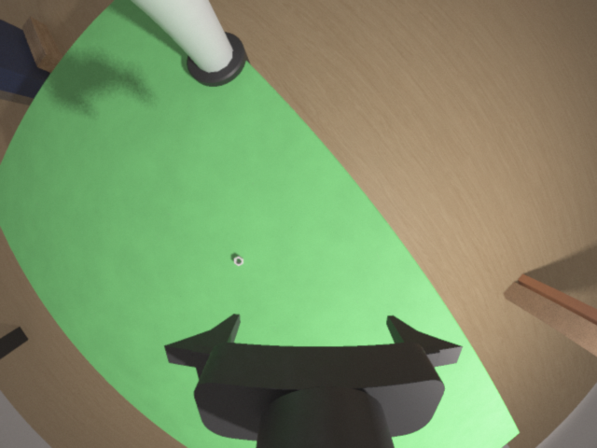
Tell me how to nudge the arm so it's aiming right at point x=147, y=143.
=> Left by 9.7 inches / up by 5.2 inches
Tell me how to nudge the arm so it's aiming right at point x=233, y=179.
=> Left by 4.1 inches / up by 2.7 inches
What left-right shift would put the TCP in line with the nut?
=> Left by 3.8 inches
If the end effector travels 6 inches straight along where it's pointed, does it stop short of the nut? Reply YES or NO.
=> YES
